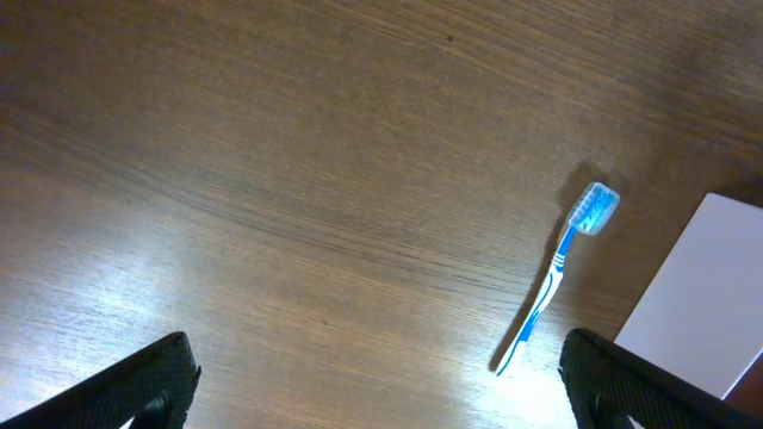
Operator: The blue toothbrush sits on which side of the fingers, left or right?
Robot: right
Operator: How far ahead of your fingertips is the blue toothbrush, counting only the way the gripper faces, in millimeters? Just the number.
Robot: 182
